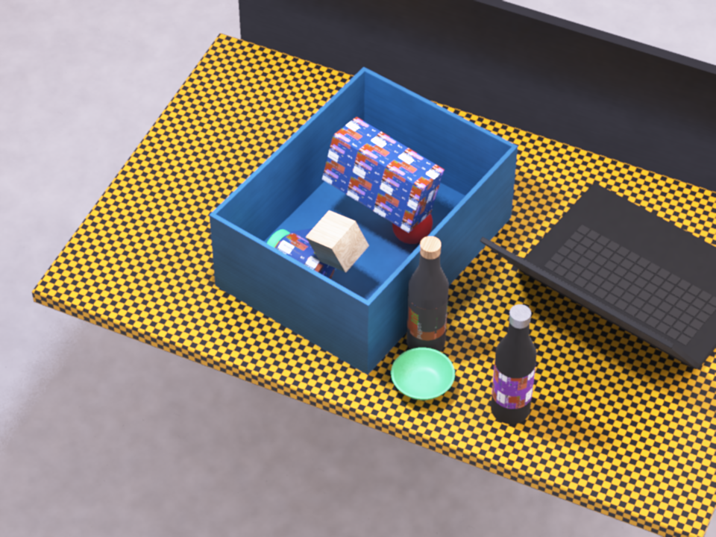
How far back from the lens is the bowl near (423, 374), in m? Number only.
3.00

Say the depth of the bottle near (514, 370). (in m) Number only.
2.84

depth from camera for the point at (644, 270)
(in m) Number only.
3.13

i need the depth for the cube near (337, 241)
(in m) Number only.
2.98

